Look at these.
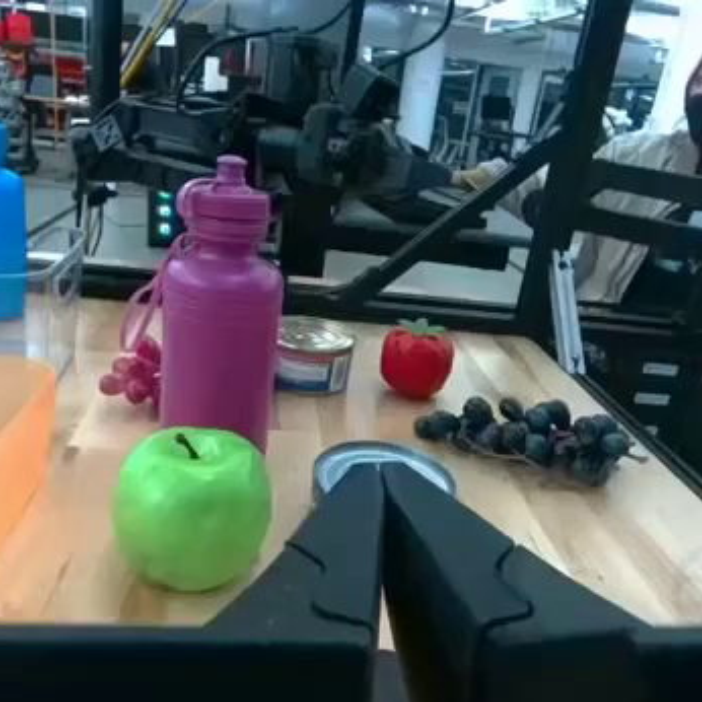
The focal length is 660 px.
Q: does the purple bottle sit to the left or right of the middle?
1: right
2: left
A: 2
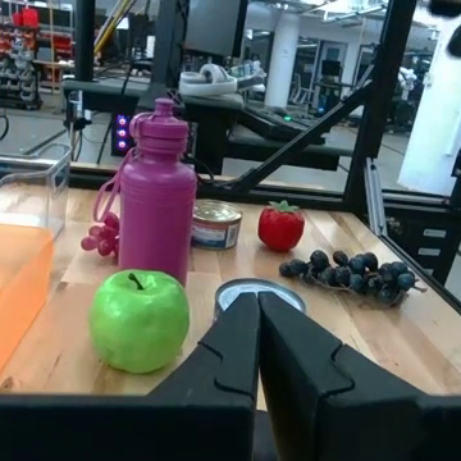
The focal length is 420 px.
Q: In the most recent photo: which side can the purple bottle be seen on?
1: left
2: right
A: 1
